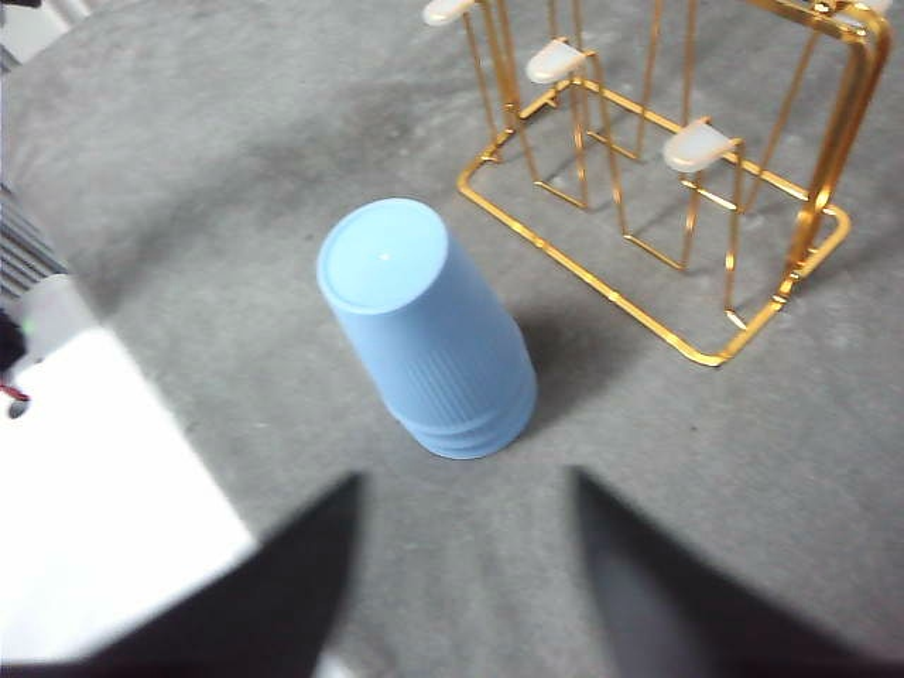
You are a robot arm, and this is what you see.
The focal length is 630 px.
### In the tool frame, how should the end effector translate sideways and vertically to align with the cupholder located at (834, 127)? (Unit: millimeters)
152 mm right, 57 mm up

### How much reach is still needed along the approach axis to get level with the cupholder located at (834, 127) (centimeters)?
17.3 cm

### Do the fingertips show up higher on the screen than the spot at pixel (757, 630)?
yes

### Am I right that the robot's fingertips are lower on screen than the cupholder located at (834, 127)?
yes

